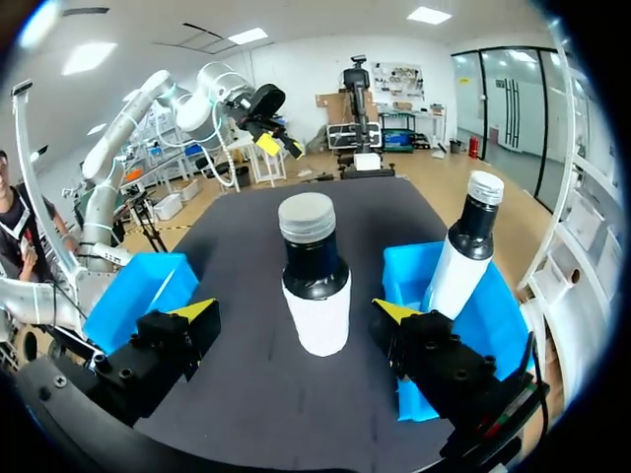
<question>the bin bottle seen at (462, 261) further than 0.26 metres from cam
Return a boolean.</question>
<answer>False</answer>
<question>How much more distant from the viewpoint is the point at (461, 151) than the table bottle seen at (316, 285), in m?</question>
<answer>The gap is 3.08 metres.</answer>
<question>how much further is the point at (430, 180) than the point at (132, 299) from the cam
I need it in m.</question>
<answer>About 2.01 metres further away.</answer>
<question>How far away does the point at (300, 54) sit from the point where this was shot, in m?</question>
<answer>That's 3.06 metres.</answer>
